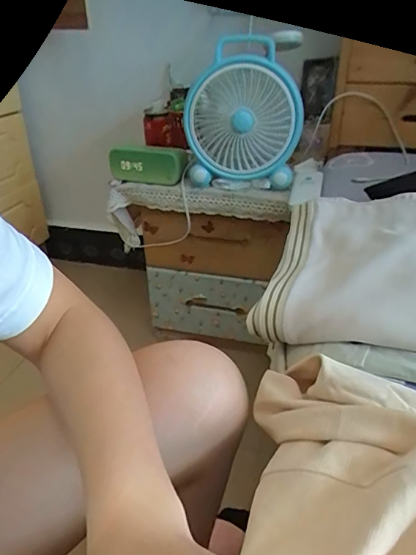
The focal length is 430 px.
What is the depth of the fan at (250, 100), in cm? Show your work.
Edges: (243, 34), (243, 182)
Real size ≈ 26.5 cm
Size in pixels = 182 − 34 = 148 px
Depth = focal length × real size ÷ size in pixels = 430 × 26.5 ÷ 148 = 77.0 cm
